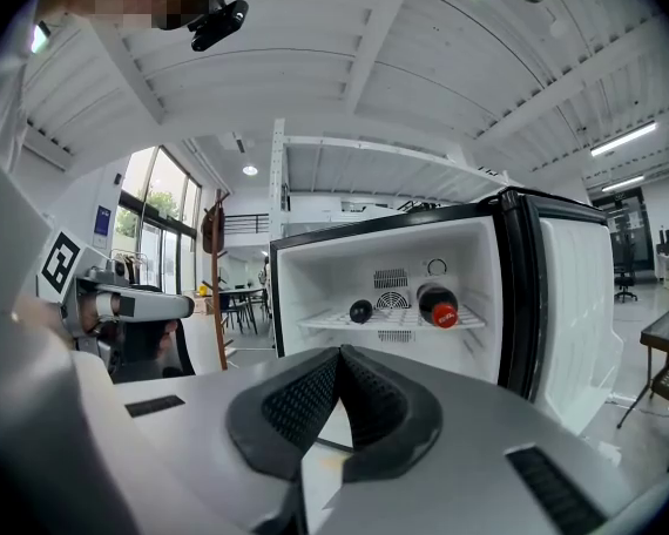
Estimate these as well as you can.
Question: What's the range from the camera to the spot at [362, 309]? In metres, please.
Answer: 0.33 m.

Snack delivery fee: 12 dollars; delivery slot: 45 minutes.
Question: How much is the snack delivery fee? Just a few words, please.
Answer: 12 dollars

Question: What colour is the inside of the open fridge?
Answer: The inside of the fridge is white.

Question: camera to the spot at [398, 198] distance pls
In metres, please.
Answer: 1.51 m.

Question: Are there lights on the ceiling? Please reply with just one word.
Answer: Yes

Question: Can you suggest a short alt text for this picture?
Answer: Gripper facing an open fridge with drinks

